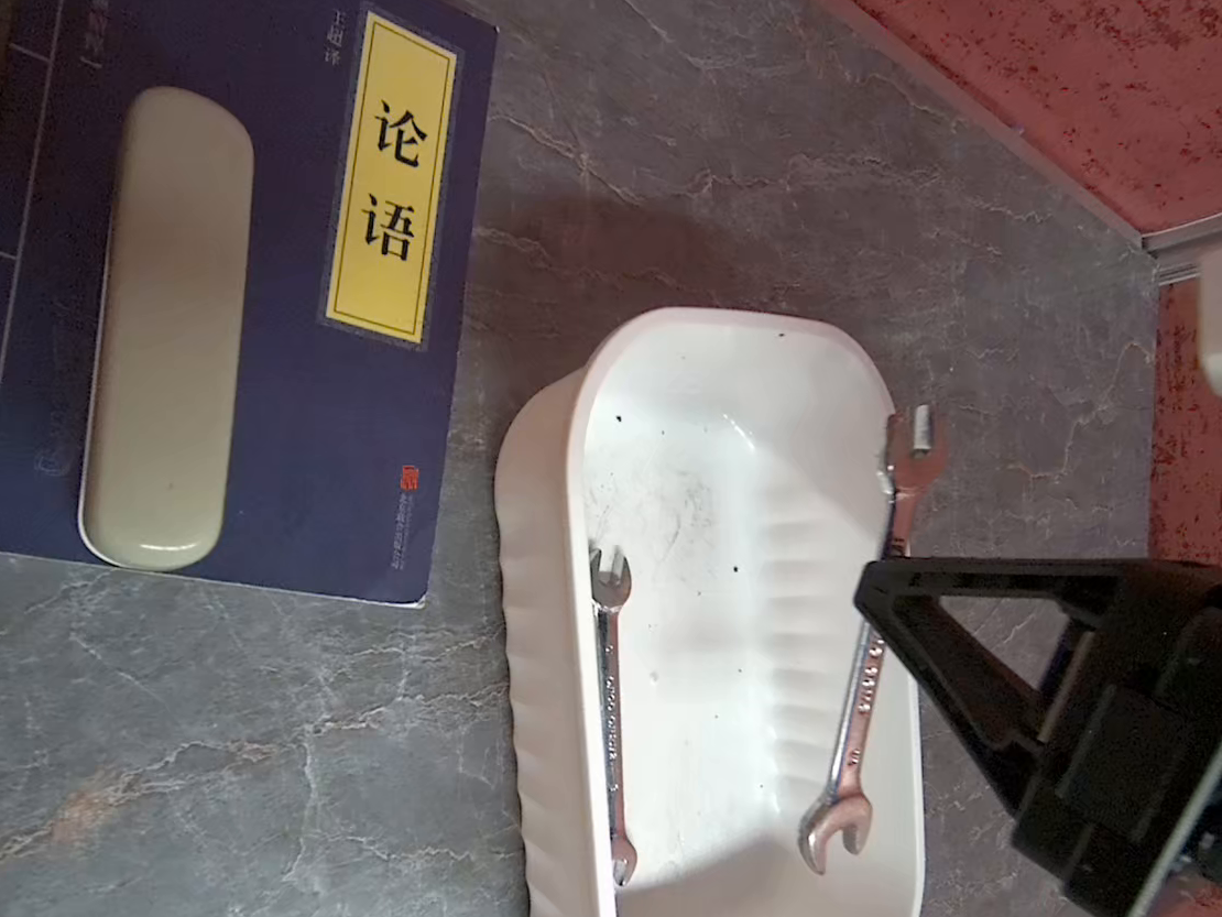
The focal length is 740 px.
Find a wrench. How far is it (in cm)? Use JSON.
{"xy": [860, 699], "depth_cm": 26.9}
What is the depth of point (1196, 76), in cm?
45.4
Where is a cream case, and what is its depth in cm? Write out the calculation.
Location: (166, 321)
Edge pixels: (144, 571), (197, 95)
Apparent size = sqrt((197 - 144)^2 + (571 - 95)^2) = 479 px
Physical size ≈ 10.6 cm
Depth = focal length * physical size / apparent size = 740 * 10.6 / 479 = 16.4 cm
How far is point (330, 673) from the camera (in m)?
0.238
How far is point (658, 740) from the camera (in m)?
0.310
